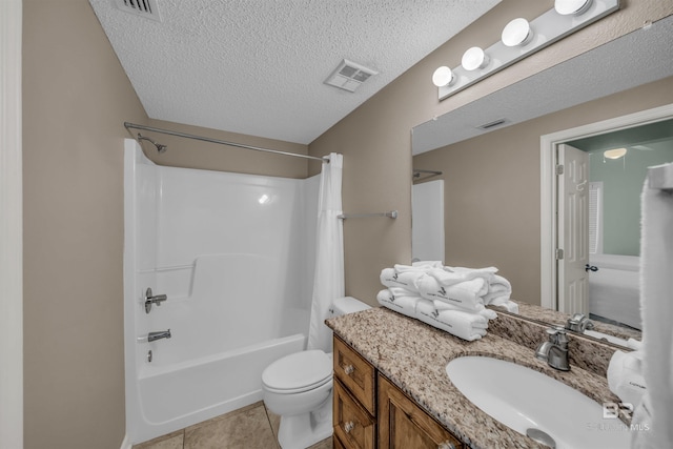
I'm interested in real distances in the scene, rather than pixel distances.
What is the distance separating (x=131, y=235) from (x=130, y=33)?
104 centimetres

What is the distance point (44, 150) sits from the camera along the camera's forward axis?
0.77m

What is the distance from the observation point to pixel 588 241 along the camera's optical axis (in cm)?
84

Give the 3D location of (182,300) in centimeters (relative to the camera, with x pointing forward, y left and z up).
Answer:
(217, 133, -65)

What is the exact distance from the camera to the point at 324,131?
2.46m

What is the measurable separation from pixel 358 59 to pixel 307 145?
153 cm

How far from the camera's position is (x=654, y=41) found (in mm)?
719

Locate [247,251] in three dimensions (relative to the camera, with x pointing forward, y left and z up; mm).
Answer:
(2461, 870, -268)

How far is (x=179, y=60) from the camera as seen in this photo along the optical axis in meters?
1.41

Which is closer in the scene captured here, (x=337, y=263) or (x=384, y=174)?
(x=384, y=174)

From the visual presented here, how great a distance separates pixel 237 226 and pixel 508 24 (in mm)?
2314

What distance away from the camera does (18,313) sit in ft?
1.90

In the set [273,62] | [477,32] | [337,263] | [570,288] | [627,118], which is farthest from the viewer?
[337,263]

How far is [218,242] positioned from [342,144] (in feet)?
4.74

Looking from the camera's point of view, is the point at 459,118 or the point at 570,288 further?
the point at 459,118

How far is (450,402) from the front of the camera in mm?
653

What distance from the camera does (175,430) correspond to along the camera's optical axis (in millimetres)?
1641

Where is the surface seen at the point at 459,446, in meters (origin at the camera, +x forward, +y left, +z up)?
(0.60, -0.29, -0.53)

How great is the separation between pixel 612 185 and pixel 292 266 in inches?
93.2

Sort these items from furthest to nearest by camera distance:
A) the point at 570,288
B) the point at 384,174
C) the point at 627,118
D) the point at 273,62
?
1. the point at 384,174
2. the point at 273,62
3. the point at 570,288
4. the point at 627,118

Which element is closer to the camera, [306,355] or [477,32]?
[477,32]

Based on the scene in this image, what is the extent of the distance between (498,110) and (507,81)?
0.11 m

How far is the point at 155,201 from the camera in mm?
2041
